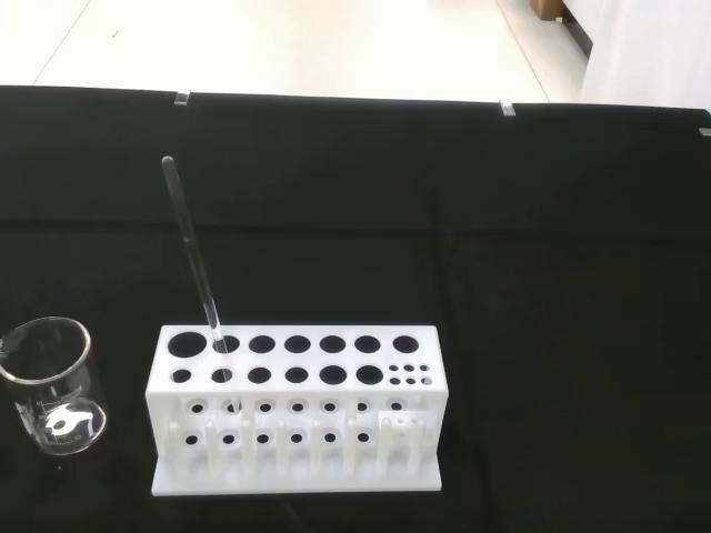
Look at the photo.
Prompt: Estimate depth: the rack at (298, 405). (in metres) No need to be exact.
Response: About 0.53 metres.

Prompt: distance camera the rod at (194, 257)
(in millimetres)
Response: I'd estimate 503 millimetres.

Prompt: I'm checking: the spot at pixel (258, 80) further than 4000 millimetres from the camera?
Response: Nope

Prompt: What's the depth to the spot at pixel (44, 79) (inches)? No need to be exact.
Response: It's roughly 85 inches from the lens.

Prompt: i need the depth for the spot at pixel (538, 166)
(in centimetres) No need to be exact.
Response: Estimated at 93 centimetres.

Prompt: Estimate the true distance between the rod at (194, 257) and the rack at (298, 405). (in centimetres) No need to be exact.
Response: Just about 14 centimetres.

